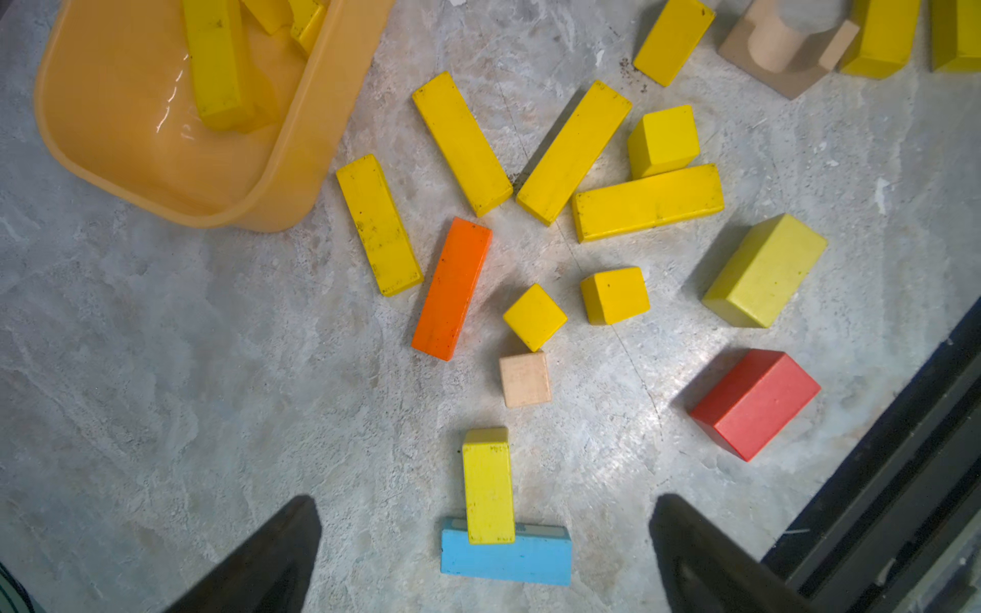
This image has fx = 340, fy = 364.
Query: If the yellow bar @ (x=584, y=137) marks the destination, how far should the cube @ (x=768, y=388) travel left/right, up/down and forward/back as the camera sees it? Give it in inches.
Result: Left by 3.9 in; up by 5.9 in; forward by 1.1 in
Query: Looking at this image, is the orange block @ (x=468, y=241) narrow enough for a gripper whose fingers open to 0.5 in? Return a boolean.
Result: False
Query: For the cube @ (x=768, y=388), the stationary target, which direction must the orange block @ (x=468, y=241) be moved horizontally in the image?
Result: Right
